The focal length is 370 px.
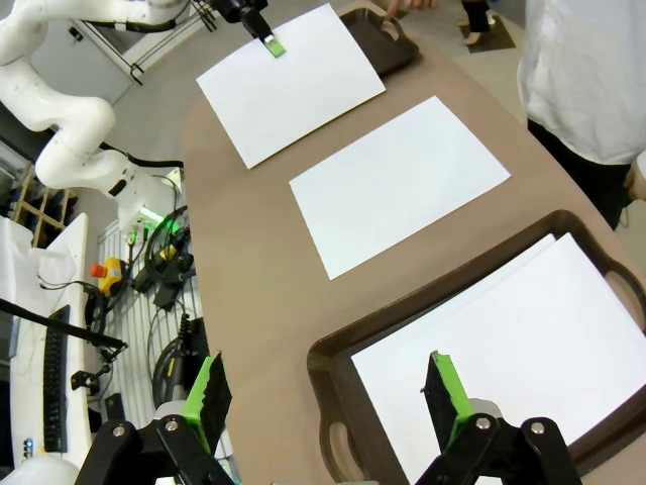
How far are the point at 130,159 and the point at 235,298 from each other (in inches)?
22.01

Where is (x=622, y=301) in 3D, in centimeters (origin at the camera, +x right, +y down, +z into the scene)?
(34.9, 5.7, 32.4)

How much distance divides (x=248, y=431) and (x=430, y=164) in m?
0.470

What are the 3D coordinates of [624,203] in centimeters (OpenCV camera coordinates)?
(63.5, -10.6, 58.3)

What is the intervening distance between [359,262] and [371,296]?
5.5cm

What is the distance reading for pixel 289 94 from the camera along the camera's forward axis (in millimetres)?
626

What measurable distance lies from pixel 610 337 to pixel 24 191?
3805 millimetres

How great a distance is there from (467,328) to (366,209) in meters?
0.229

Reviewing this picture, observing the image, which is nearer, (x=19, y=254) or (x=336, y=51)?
(x=336, y=51)

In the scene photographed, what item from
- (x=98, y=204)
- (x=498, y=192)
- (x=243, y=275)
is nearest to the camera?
(x=498, y=192)

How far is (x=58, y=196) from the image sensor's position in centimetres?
293.9

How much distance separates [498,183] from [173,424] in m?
0.492

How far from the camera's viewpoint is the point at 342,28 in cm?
58.4

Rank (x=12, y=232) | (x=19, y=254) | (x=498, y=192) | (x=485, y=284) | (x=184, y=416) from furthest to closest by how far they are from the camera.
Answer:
1. (x=12, y=232)
2. (x=19, y=254)
3. (x=498, y=192)
4. (x=485, y=284)
5. (x=184, y=416)

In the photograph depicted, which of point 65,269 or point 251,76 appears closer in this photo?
point 251,76

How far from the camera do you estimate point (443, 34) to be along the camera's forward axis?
71.12 inches

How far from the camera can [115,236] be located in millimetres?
1038

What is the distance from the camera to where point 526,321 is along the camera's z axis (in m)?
0.372

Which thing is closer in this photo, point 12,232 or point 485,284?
point 485,284

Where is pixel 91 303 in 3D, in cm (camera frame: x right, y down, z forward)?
(-71.8, 15.4, 95.1)

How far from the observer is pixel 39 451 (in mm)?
717

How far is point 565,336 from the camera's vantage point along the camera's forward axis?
13.54 inches

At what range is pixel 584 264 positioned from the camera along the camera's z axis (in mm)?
362
